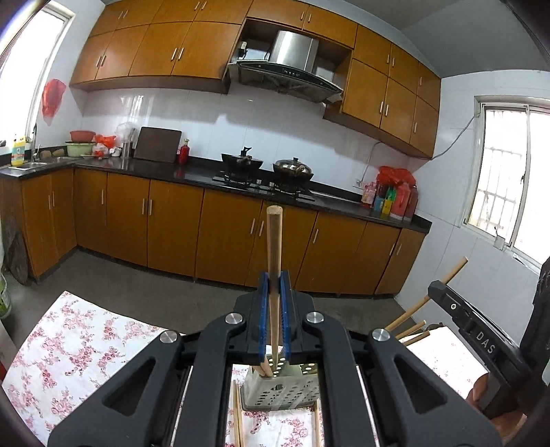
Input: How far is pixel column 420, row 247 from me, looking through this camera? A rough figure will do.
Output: 1.6 meters
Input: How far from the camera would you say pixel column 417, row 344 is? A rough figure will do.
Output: 0.5 meters
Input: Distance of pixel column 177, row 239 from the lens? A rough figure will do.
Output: 1.3 meters
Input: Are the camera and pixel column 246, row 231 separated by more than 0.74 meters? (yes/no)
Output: yes
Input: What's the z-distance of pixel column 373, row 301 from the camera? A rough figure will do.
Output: 1.8 meters
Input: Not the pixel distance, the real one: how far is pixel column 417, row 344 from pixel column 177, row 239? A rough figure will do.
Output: 1.4 meters
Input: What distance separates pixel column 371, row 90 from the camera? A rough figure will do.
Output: 1.3 meters
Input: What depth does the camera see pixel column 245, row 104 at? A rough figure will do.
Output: 1.6 meters
